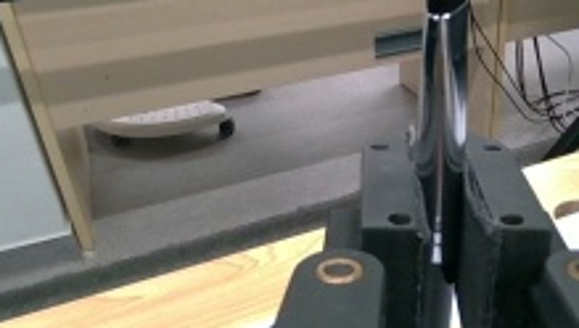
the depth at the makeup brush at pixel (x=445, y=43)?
8.6 centimetres.
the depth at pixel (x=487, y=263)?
7.7 centimetres.
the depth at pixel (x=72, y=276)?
141.3 centimetres.
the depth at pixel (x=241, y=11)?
135.9 centimetres.
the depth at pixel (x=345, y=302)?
6.7 centimetres.
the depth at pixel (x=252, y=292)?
40.2 centimetres.
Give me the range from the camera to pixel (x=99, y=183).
177.9 centimetres.
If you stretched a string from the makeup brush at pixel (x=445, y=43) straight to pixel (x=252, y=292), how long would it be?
33.7 centimetres.
